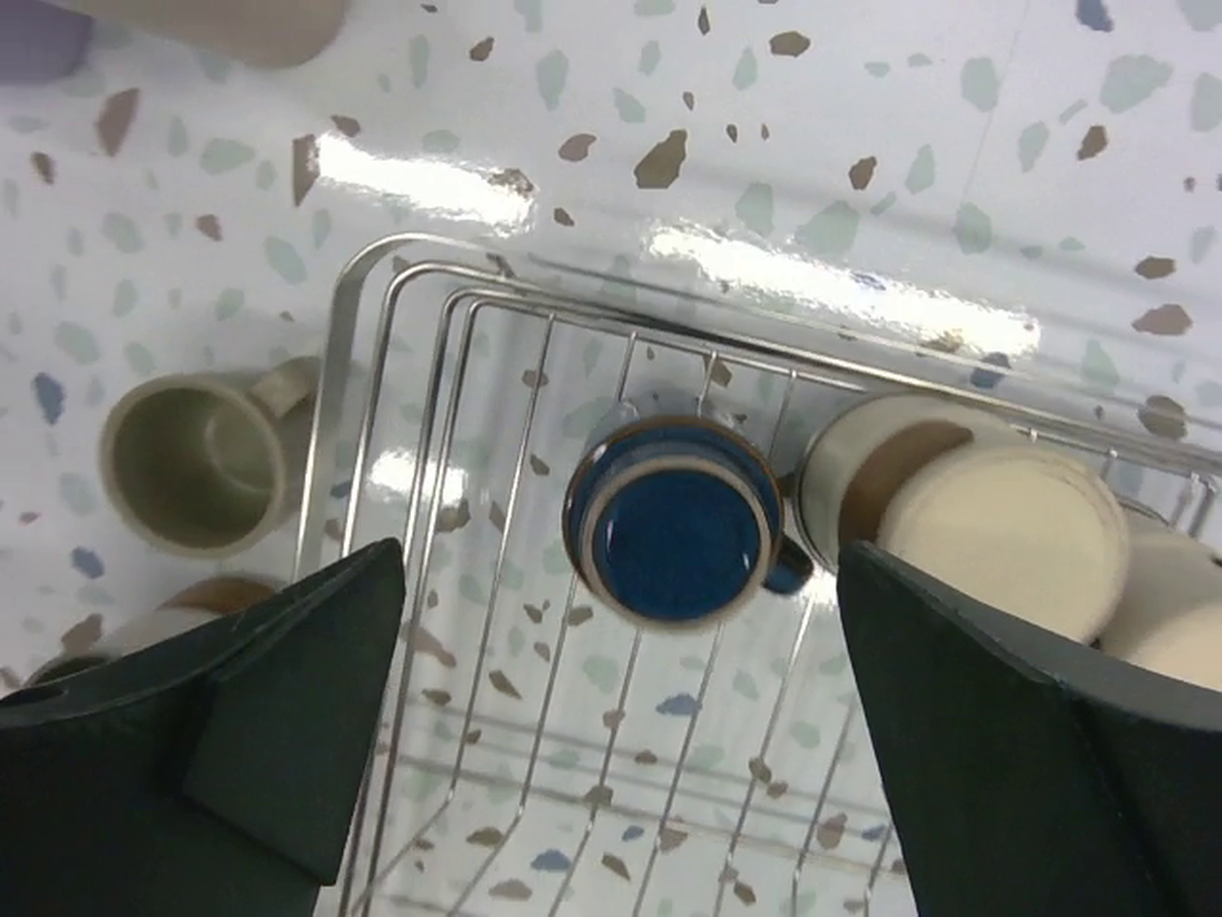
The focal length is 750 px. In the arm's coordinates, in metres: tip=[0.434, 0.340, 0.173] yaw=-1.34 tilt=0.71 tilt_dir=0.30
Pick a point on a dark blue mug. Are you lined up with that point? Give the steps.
Dark blue mug: at (673, 520)
Going straight down, the gripper lands at: (631, 508)
Gap right in the image ≈ 0.011 m
Gap up in the image ≈ -0.003 m
Image right, in the arm's axes = (cos(yaw), sin(yaw)) = (cos(-1.34), sin(-1.34)) = (0.229, -0.973)
Image up, in the arm's axes = (-sin(yaw), cos(yaw)) = (0.973, 0.229)
Move = gap right * image right + gap up * image up = 0.011 * (0.229, -0.973) + (-0.003) * (0.973, 0.229) = (0.000, -0.011) m
New position = tip + move = (0.434, 0.340) + (0.000, -0.011) = (0.434, 0.329) m
Length of the move = sqrt(0.000^2 + (-0.011)^2) = 0.011 m
Lined up (within 0.02 m)? 0.011 < 0.02, so yes
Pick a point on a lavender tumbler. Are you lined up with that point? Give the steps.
Lavender tumbler: at (48, 46)
Going straight down, the gripper lands at: (631, 508)
Gap right in the image ≈ -0.213 m
Gap up in the image ≈ 0.147 m
Image right, in the arm's axes = (cos(yaw), sin(yaw)) = (cos(-1.34), sin(-1.34)) = (0.229, -0.973)
Image up, in the arm's axes = (-sin(yaw), cos(yaw)) = (0.973, 0.229)
Move = gap right * image right + gap up * image up = -0.213 * (0.229, -0.973) + 0.147 * (0.973, 0.229) = (0.094, 0.241) m
New position = tip + move = (0.434, 0.340) + (0.094, 0.241) = (0.528, 0.581) m
Length of the move = sqrt(0.094^2 + 0.241^2) = 0.259 m
Lined up (within 0.02 m)? 0.259 >= 0.02, so no
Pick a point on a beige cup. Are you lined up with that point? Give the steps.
Beige cup: at (205, 449)
Going straight down, the gripper lands at: (631, 508)
Gap right in the image ≈ -0.177 m
Gap up in the image ≈ 0.000 m
Image right, in the arm's axes = (cos(yaw), sin(yaw)) = (cos(-1.34), sin(-1.34)) = (0.229, -0.973)
Image up, in the arm's axes = (-sin(yaw), cos(yaw)) = (0.973, 0.229)
Move = gap right * image right + gap up * image up = -0.177 * (0.229, -0.973) + 0.000 * (0.973, 0.229) = (-0.041, 0.172) m
New position = tip + move = (0.434, 0.340) + (-0.041, 0.172) = (0.393, 0.512) m
Length of the move = sqrt((-0.041)^2 + 0.172^2) = 0.177 m
Lined up (within 0.02 m)? 0.177 >= 0.02, so no
